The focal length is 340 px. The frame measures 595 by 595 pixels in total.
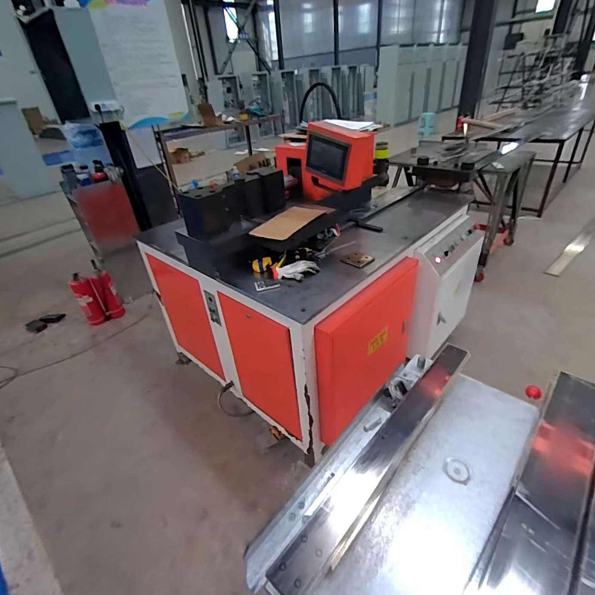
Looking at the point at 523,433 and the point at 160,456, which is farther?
the point at 160,456

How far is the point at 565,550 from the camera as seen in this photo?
0.544m

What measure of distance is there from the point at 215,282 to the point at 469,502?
3.542 ft

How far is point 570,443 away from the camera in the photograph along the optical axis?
2.303 feet

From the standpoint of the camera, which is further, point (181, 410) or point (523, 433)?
point (181, 410)

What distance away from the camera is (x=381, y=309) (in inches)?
60.48

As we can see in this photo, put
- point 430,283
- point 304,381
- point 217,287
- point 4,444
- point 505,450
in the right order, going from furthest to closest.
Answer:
point 4,444, point 430,283, point 217,287, point 304,381, point 505,450

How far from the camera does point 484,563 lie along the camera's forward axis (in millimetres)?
548

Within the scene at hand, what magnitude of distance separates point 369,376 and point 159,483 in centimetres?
112.8

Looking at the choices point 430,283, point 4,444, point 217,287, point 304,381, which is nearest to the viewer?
point 304,381

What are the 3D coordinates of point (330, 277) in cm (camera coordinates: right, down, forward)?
(12.6, -7.4, 127.5)

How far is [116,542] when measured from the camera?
138.2 centimetres

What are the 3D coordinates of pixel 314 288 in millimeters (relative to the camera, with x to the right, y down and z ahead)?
(61, -32, 1211)

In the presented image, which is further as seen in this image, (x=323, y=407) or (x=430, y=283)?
(x=430, y=283)

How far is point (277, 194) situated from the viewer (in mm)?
1486

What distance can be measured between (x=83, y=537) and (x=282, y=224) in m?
1.546

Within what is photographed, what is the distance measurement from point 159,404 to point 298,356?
3.868 feet

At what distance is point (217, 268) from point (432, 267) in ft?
3.238

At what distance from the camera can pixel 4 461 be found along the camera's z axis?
68.16 inches

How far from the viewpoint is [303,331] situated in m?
1.133

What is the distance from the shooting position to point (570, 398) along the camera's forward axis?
78.6 cm

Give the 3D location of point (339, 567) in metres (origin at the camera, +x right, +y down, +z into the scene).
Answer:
(0.070, 0.456, 0.570)

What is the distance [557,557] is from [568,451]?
0.228 meters
